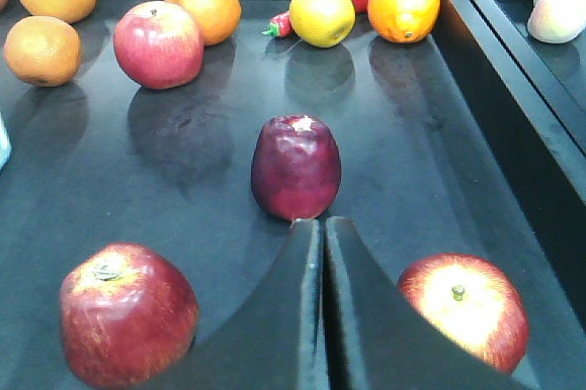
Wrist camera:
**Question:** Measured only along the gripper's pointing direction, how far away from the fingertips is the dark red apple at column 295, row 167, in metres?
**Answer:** 0.242 metres

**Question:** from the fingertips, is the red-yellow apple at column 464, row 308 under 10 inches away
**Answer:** yes

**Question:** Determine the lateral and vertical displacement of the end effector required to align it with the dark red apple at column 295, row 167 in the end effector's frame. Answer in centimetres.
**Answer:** 1.5 centimetres left, 9.0 centimetres down

